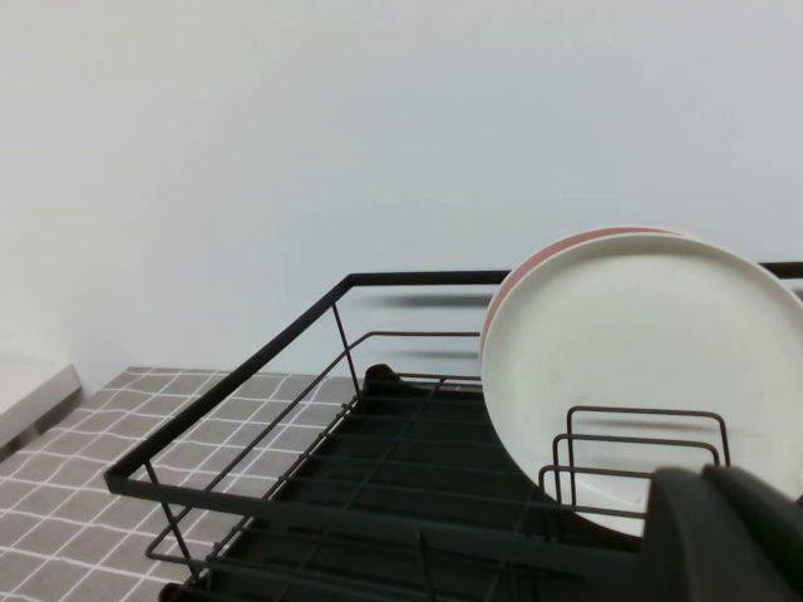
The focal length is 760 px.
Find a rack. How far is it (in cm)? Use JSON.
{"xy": [405, 504], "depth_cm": 52.8}
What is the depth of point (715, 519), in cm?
9.7
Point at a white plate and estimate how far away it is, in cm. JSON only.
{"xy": [629, 320], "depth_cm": 42.3}
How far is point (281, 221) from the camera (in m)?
0.692
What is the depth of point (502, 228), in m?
0.599
